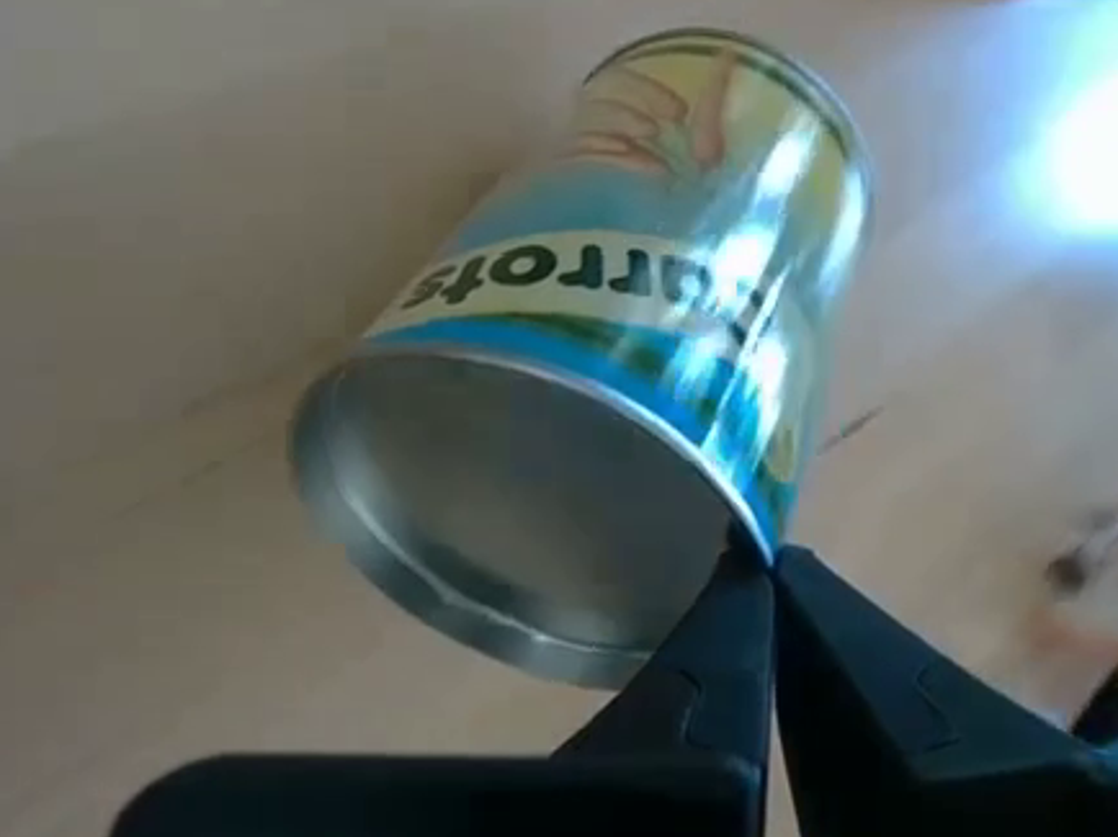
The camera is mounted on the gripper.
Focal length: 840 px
<question>Please tell me how long the can at pixel (501, 490) is. Tell me briefly.</question>
<answer>The physical length of the can at pixel (501, 490) comes to roughly 4.5 inches.</answer>
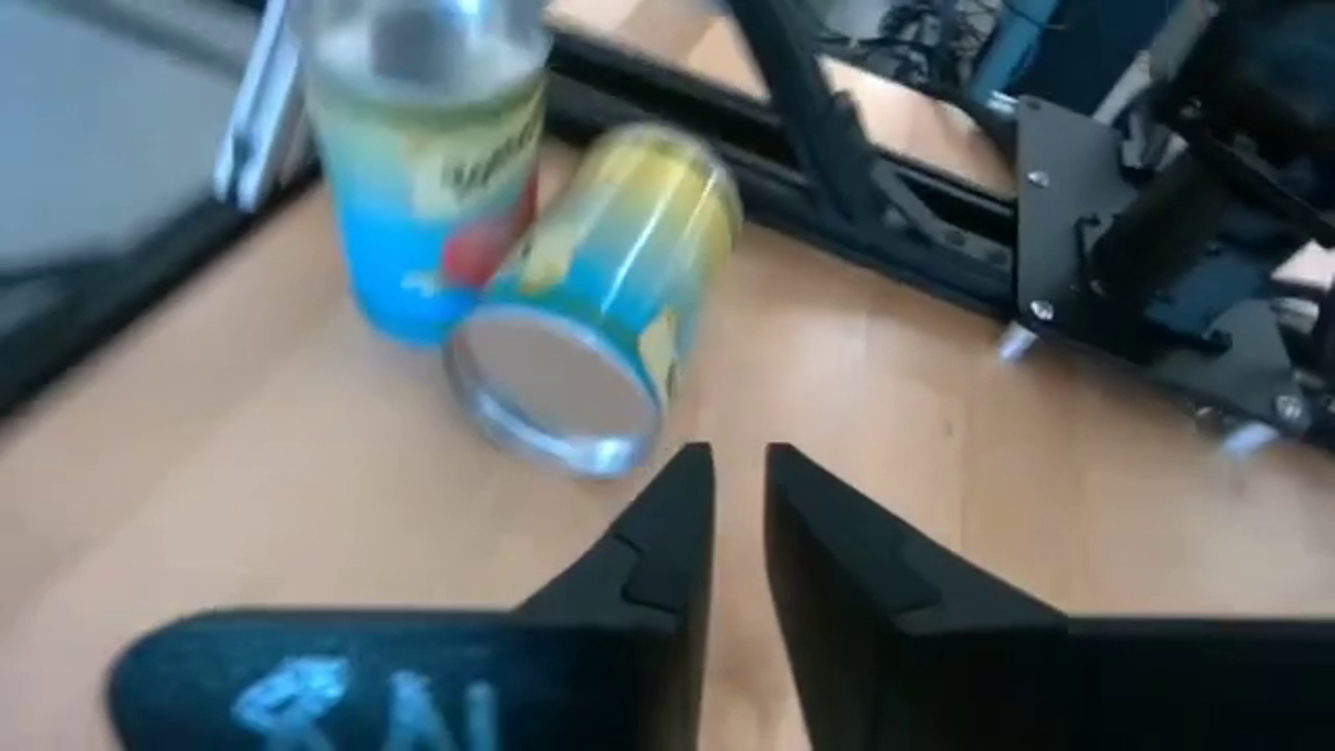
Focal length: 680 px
<question>Please tell me how long the blue tomato can at pixel (568, 351) is. Tell me briefly.</question>
<answer>The physical length of the blue tomato can at pixel (568, 351) comes to roughly 4.6 inches.</answer>
